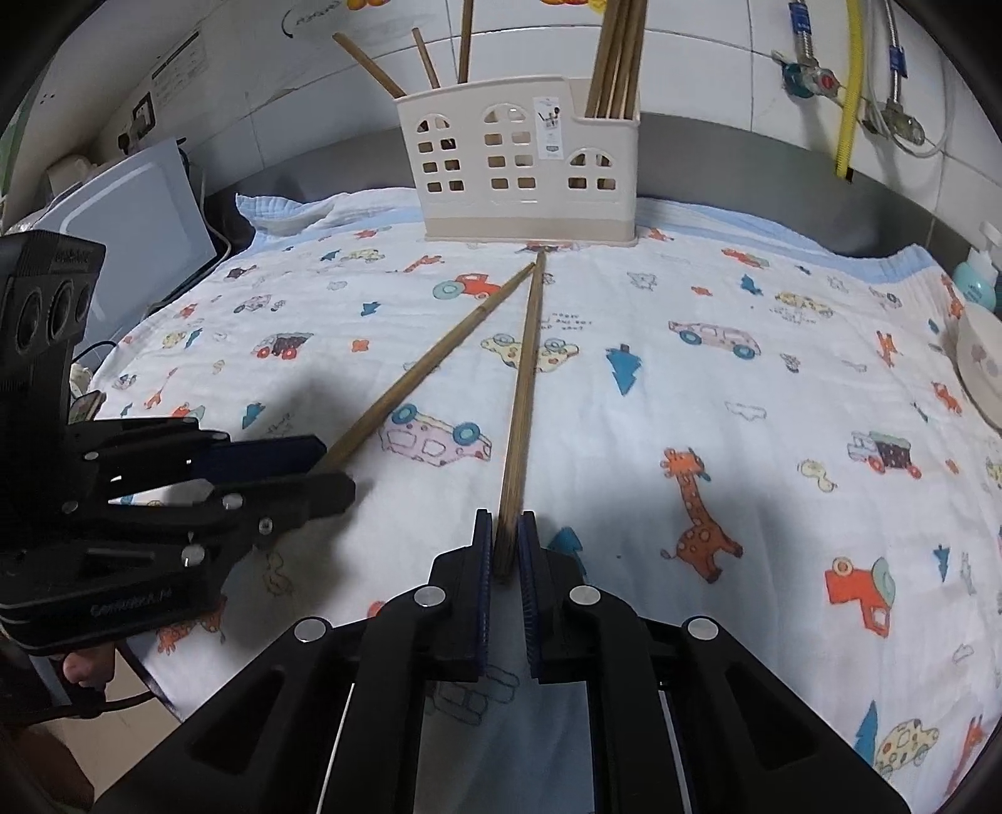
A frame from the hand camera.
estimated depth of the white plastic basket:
0.243 m
